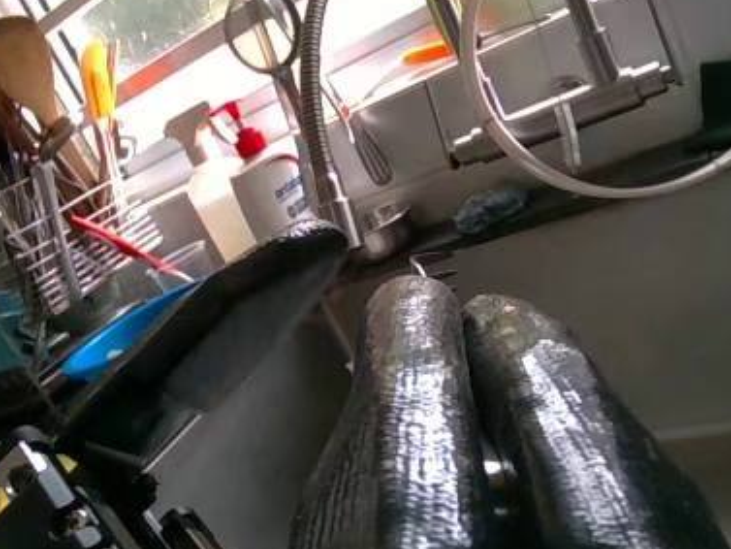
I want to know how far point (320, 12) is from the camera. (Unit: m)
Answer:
about 0.519 m
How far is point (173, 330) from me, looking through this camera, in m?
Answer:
about 0.168 m
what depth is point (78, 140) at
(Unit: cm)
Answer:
about 77.6 cm
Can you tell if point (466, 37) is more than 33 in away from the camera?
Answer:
no
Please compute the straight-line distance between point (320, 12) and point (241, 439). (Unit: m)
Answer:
about 0.333 m
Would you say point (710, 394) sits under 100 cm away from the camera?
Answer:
yes
